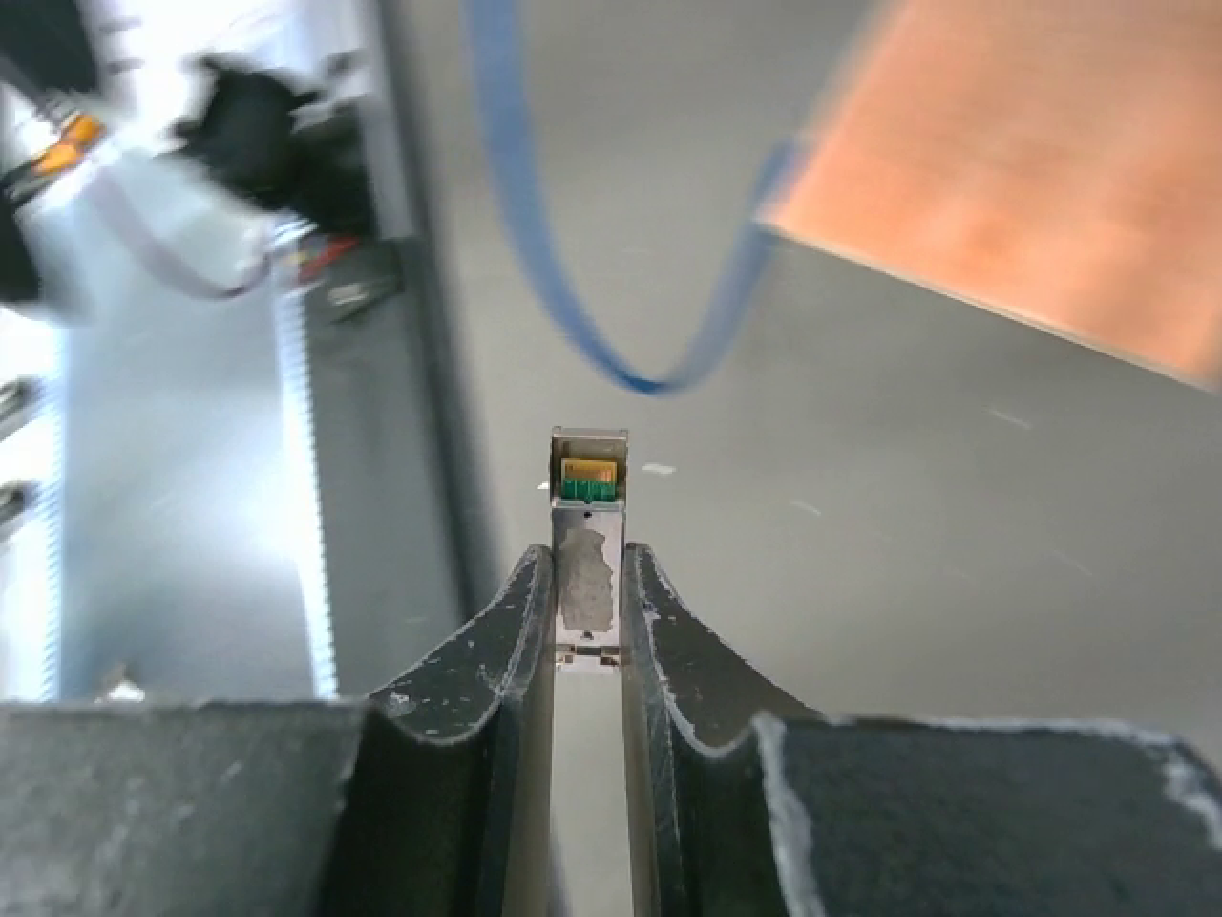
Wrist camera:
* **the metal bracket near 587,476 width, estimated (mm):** 13
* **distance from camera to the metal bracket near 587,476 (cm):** 13.7
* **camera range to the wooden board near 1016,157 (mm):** 363
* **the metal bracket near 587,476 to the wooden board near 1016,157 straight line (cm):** 34.0
